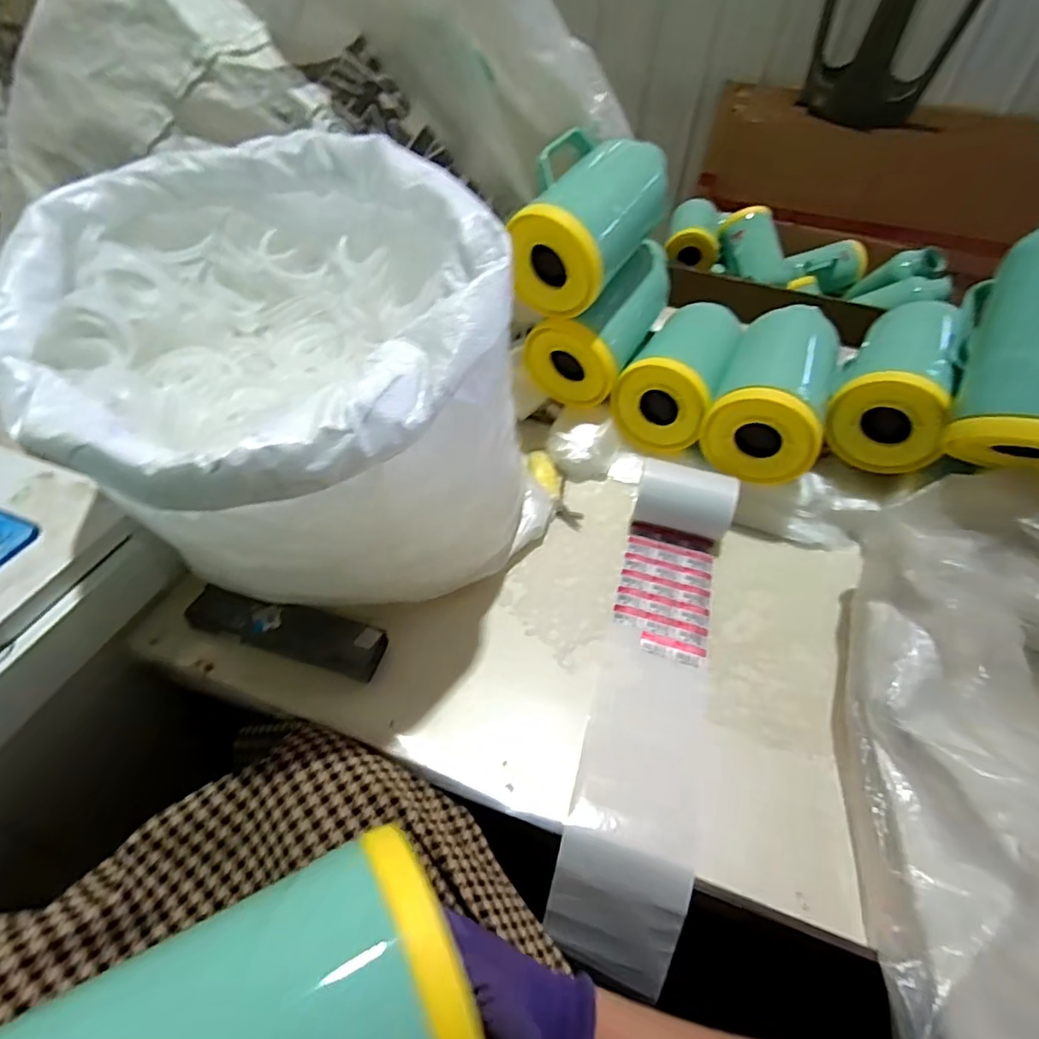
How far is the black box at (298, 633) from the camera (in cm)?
58.7
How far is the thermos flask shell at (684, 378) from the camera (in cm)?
82.3
